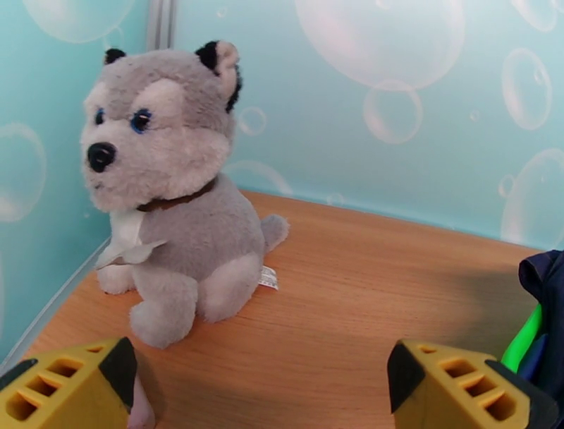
Checking: how far is the surface at 304,12 from my camera right now? Tell me briefly.
Answer:
14 in, roughly.
What's the camera's distance to the surface at 338,402? Answer in a sentence.
Answer:
The camera is 7 in from the surface at 338,402.
Compared to the surface at 407,319, how much farther from the lens is the surface at 361,56? Tell me briefly.
Answer:
Something like 4 in.
